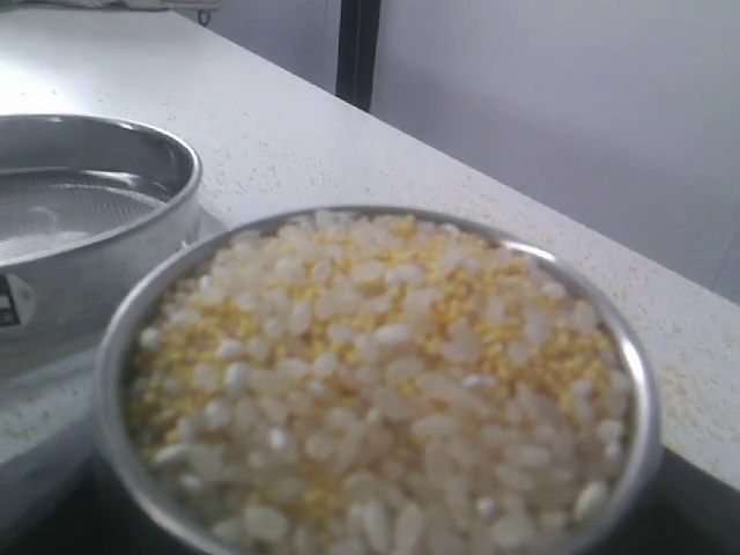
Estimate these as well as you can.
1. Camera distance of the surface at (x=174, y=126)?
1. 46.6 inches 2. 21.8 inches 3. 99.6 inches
2
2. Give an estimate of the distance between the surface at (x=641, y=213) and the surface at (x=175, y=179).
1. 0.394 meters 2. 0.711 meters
2
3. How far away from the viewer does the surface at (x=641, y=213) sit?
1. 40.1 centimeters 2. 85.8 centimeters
2
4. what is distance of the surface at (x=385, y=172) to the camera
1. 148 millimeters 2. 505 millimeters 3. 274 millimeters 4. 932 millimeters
2
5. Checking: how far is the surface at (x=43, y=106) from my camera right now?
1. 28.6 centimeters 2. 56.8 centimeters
2
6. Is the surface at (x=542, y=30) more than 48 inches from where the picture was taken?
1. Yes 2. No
2
